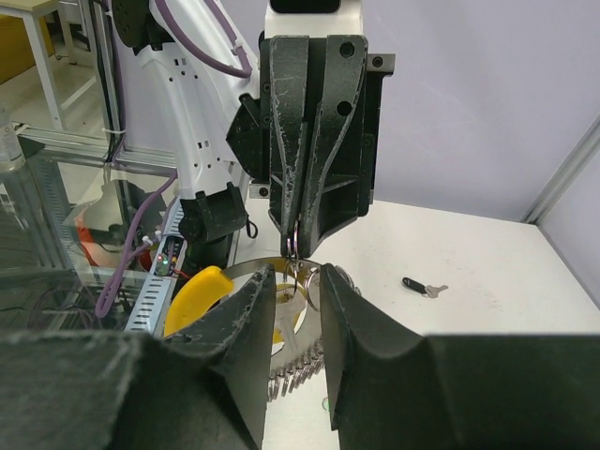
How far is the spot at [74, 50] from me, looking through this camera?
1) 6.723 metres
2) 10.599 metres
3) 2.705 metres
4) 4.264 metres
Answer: 3)
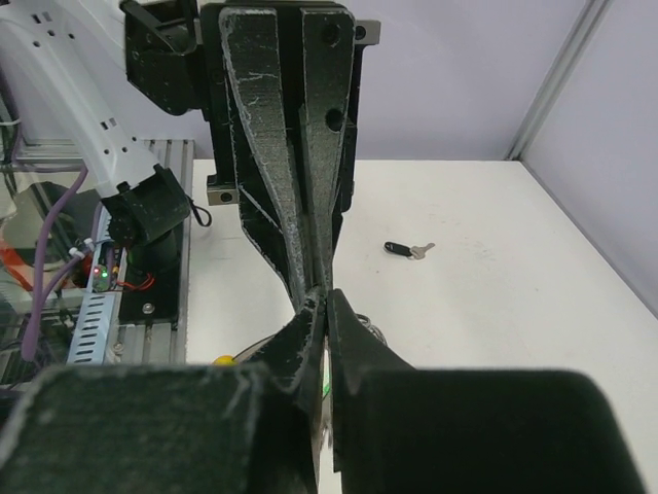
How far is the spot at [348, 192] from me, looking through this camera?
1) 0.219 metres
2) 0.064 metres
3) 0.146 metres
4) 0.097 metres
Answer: 1)
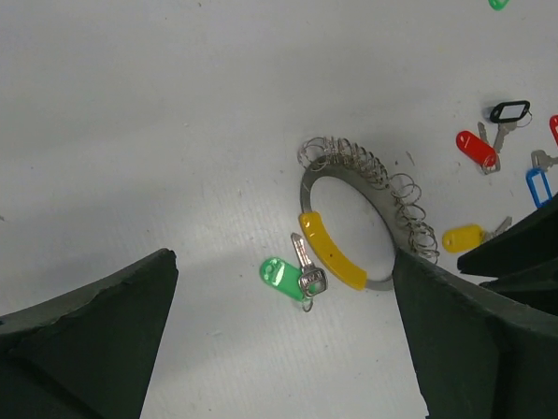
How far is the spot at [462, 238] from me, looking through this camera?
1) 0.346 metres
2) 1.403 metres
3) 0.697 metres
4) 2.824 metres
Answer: 1)
